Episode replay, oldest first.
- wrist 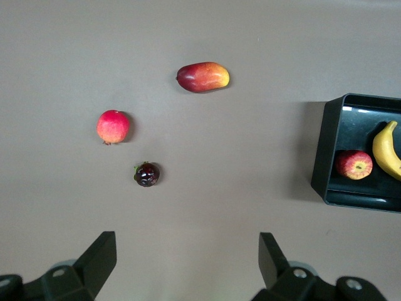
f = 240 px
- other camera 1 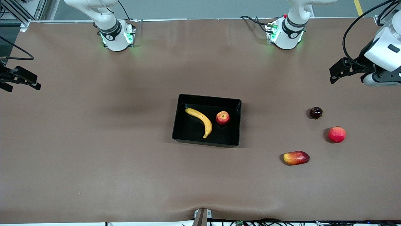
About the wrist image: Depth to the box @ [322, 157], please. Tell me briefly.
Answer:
0.564 m, roughly.
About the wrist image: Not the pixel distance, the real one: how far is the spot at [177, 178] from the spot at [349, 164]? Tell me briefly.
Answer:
Close to 0.416 m.
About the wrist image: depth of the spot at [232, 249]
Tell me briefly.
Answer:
Roughly 0.665 m from the viewpoint.
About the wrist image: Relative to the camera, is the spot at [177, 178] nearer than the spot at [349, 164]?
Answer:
no
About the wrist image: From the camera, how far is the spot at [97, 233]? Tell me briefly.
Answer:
Depth: 0.680 m.
